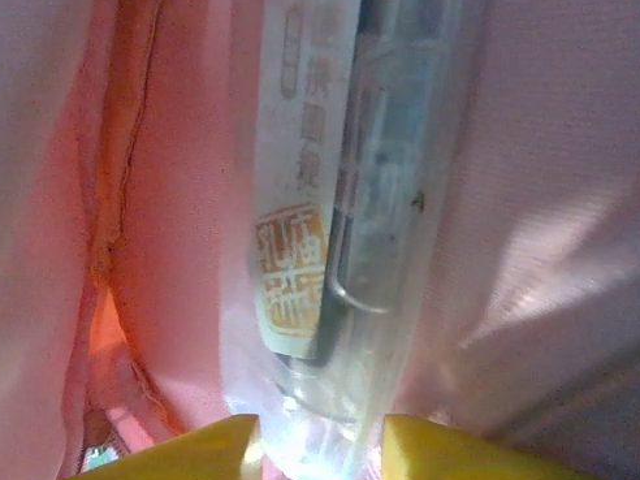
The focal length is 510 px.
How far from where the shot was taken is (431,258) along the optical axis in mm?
85

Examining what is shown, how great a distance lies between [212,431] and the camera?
0.082m

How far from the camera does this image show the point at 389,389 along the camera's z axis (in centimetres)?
9.4

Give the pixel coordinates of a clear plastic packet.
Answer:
(333, 194)

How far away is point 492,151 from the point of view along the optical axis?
0.074m

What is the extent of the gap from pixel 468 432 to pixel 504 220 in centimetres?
3.5

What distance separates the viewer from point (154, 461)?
0.236 ft

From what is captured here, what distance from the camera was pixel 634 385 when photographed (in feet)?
0.212

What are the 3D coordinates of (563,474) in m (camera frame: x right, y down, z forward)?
(0.032, 0.031, 0.067)

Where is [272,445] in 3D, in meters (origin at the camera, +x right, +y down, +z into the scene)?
(-0.010, 0.045, 0.110)

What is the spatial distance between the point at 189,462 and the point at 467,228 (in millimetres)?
54

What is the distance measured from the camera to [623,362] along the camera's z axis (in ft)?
0.211

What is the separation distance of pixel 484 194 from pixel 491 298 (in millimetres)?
16

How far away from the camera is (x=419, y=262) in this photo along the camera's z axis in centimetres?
8.6
